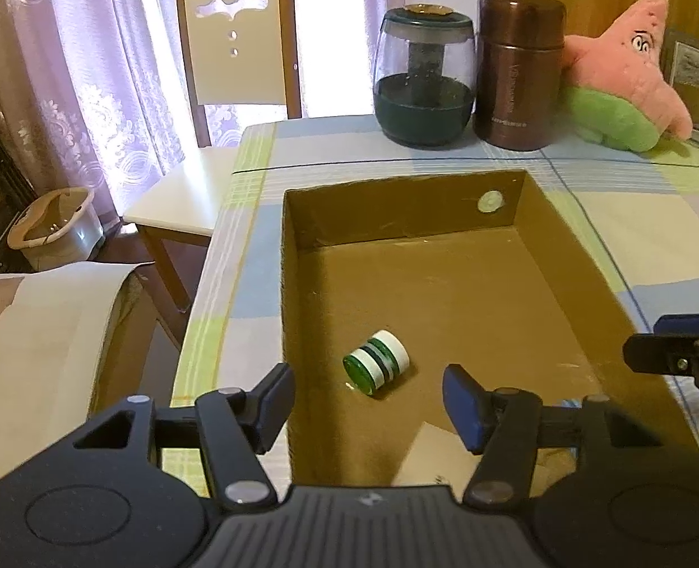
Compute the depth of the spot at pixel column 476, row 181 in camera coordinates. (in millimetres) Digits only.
340

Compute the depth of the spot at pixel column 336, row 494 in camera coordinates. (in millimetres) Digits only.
61

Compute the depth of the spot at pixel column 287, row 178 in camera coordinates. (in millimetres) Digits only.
454

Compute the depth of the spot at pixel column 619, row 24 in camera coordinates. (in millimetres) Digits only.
399

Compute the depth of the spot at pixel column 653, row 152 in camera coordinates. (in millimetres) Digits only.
462

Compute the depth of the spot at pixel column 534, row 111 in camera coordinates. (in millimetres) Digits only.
439

